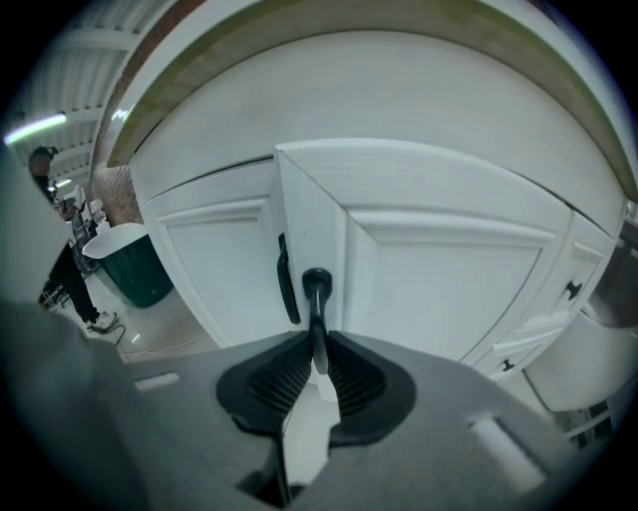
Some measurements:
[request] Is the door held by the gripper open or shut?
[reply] Slightly open
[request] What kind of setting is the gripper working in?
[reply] It is indoors, in front of a white cabinet under a countertop.
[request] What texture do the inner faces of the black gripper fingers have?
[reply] Ridged, with parallel grooves
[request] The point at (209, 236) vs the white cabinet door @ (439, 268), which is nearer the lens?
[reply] white cabinet door @ (439, 268)
